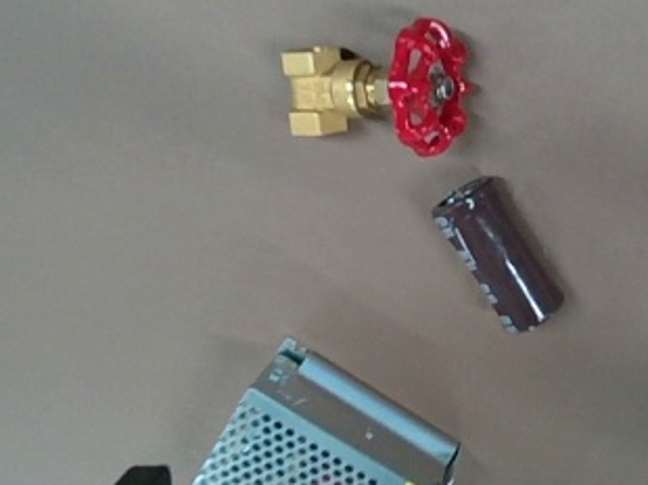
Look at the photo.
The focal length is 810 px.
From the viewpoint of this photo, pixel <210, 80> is 36.3 centimetres away.
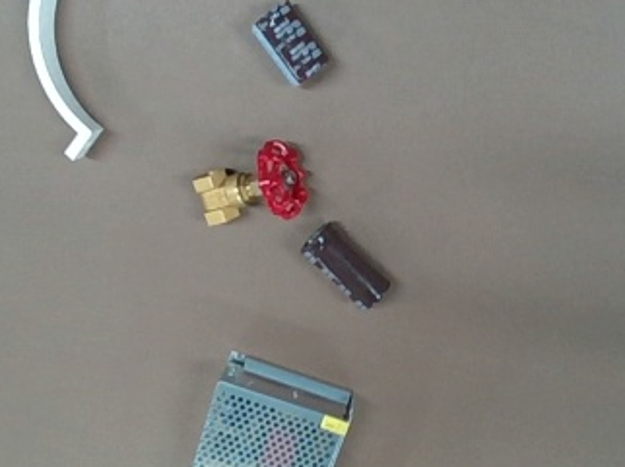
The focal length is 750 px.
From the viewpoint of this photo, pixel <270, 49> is 47.9 centimetres away.
